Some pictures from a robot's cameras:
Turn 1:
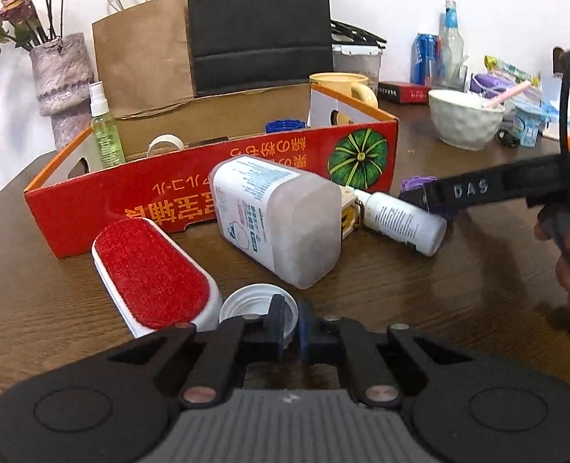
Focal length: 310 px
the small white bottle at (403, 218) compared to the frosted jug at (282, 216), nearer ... The frosted jug
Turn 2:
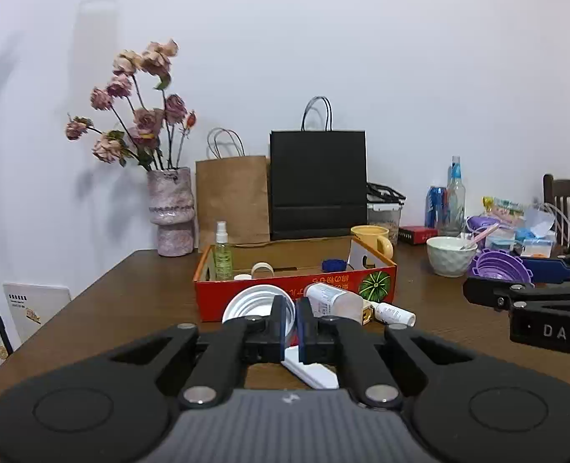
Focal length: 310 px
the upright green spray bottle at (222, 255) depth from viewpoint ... 611 millimetres
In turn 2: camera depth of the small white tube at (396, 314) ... 427 millimetres
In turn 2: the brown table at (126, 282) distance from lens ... 633 millimetres
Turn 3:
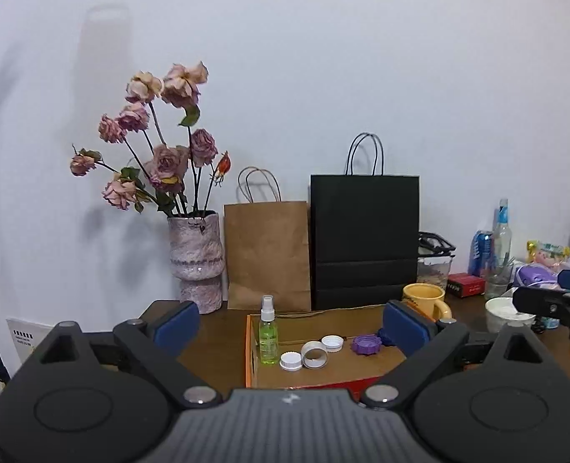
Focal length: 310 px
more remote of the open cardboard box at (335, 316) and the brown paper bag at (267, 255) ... The brown paper bag
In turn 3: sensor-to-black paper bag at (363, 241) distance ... 705 millimetres
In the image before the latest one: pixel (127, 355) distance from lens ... 76 millimetres
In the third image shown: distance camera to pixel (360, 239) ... 705 millimetres
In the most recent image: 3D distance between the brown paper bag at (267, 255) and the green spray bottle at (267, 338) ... 273 millimetres
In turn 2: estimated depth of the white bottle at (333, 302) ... 405 millimetres
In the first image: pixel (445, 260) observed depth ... 204 millimetres
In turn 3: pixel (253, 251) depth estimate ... 757 millimetres
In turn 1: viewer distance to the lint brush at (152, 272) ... 171 millimetres
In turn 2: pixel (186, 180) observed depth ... 812 millimetres
